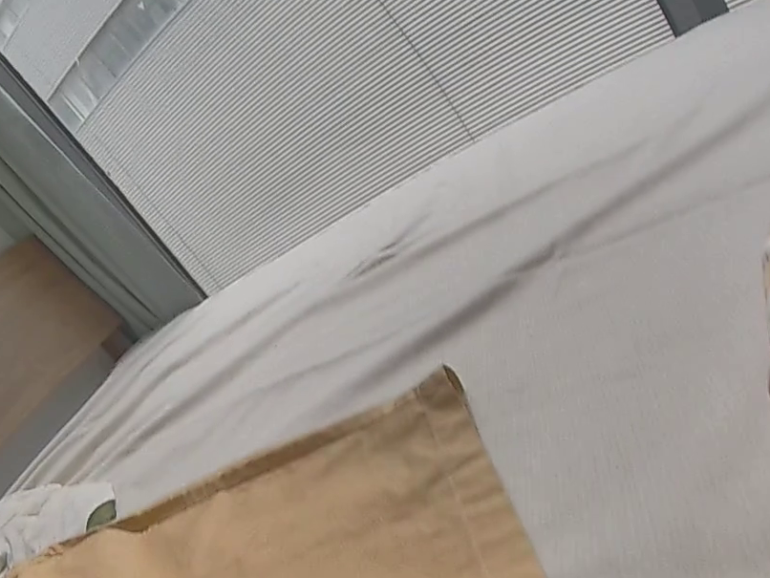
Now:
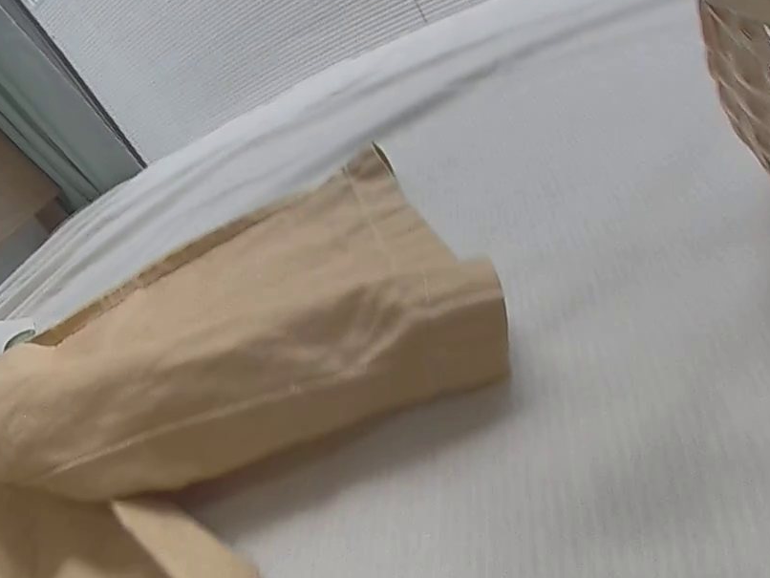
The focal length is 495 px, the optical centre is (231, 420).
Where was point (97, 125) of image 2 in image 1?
[154, 256]
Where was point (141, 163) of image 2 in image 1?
[200, 293]
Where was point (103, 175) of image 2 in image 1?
[163, 304]
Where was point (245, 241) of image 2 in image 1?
[325, 458]
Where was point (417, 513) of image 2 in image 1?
out of view
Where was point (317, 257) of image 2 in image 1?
[399, 506]
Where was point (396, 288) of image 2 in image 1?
out of view
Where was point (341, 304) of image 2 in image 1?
out of view
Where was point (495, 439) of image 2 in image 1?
out of view
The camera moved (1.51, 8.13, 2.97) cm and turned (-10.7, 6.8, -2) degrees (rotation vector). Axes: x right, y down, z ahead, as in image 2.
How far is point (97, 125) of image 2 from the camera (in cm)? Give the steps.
Match in image 1: (154, 256)
Lens distortion: too large to triangulate
Depth ≈ 115.9 cm
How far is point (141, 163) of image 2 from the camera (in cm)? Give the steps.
Match in image 1: (200, 293)
Lens distortion: too large to triangulate
Depth ≈ 127.5 cm
